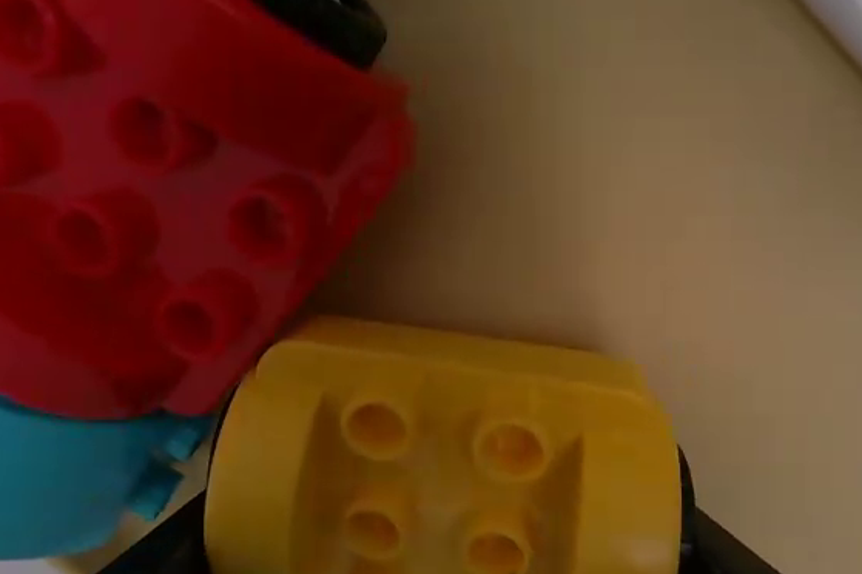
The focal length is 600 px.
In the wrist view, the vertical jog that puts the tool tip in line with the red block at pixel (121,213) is 5 cm up.
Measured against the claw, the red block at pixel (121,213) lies left.
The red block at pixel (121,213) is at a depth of 7 cm.
